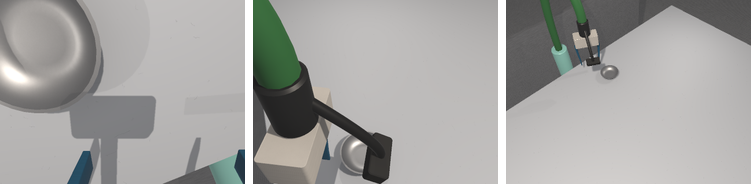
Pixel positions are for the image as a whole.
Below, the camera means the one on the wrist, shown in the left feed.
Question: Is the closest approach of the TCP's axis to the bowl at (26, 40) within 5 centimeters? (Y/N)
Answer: N

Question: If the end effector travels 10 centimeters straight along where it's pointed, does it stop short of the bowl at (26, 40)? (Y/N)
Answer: N

